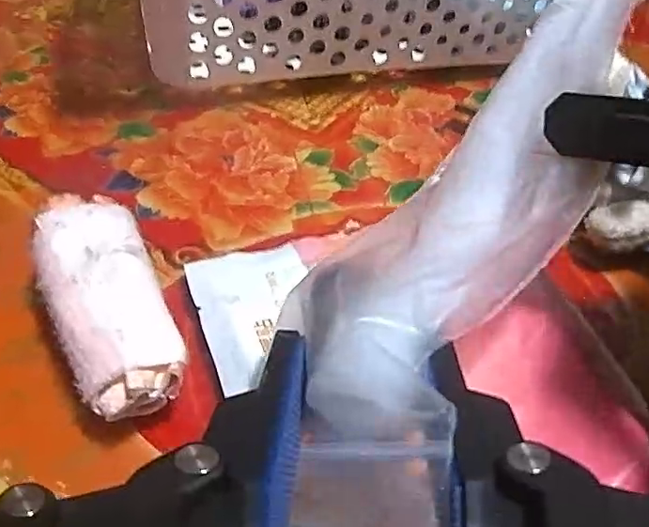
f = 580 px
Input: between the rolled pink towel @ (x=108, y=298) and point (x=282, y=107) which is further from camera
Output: Farther: point (x=282, y=107)
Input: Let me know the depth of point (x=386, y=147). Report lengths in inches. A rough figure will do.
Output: 10 in from the camera.
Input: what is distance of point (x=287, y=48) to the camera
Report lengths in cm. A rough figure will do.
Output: Roughly 26 cm from the viewpoint.
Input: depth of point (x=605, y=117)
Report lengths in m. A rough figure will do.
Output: 0.14 m.
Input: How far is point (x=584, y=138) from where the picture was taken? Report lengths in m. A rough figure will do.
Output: Roughly 0.15 m from the viewpoint.
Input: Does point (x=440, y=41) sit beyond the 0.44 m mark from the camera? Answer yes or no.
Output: no
